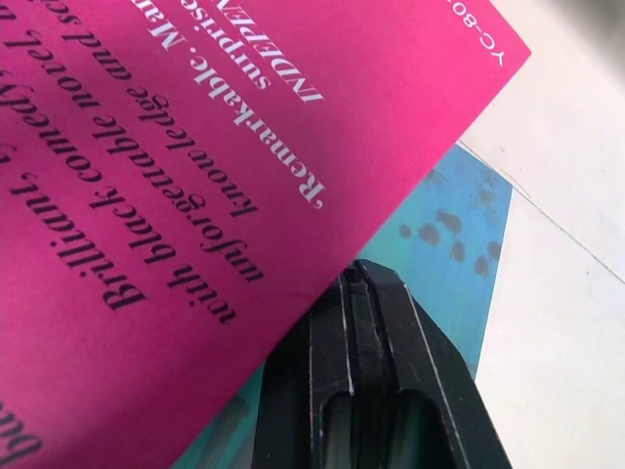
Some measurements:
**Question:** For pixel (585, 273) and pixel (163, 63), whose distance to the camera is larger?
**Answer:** Pixel (585, 273).

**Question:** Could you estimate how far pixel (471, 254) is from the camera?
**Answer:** 6.6 in.

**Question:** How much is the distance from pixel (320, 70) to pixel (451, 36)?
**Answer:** 1.6 in.

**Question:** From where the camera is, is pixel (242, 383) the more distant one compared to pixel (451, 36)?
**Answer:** No.

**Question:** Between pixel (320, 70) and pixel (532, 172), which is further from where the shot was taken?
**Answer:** Pixel (532, 172).

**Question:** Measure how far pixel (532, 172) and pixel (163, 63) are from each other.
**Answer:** 8.2 in.

